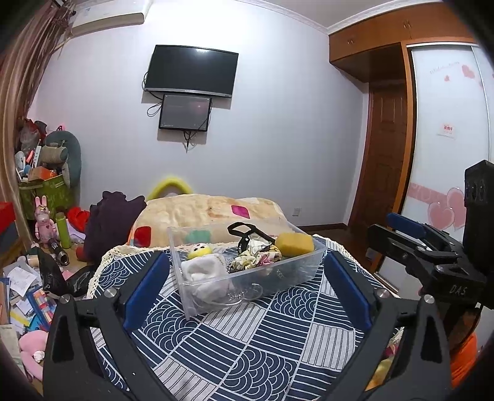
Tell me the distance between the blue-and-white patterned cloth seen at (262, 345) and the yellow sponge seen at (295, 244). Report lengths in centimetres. Approx. 16.7 cm
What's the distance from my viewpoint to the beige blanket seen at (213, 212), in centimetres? Approx. 80.5 cm
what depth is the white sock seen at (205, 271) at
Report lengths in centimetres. Approx. 24.6 cm
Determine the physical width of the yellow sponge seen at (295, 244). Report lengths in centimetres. Approx. 4.0 cm
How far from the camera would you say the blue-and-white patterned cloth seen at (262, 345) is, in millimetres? Approx. 191 mm
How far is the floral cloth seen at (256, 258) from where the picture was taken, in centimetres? Approx. 26.4 cm
